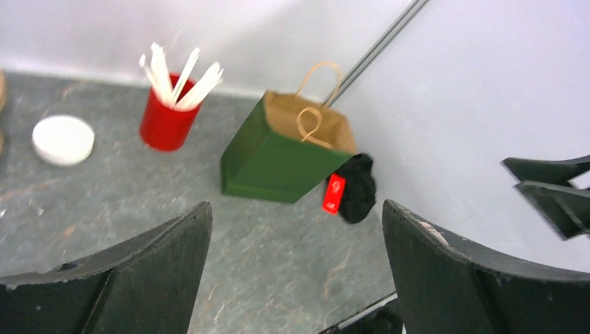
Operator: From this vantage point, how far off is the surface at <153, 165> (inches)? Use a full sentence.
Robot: The surface at <153, 165> has a depth from the camera of 26.7 in.
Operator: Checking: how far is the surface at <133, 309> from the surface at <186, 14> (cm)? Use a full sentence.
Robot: The distance of the surface at <133, 309> from the surface at <186, 14> is about 75.6 cm.
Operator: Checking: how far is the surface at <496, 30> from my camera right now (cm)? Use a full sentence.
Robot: From where the picture was taken, the surface at <496, 30> is about 76.8 cm away.
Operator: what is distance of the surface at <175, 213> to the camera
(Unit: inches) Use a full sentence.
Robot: From the lens, the surface at <175, 213> is about 25.6 in away.
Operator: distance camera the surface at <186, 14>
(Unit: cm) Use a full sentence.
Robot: The distance from the camera to the surface at <186, 14> is 68.7 cm.
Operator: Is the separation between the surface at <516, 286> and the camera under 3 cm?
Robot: No.
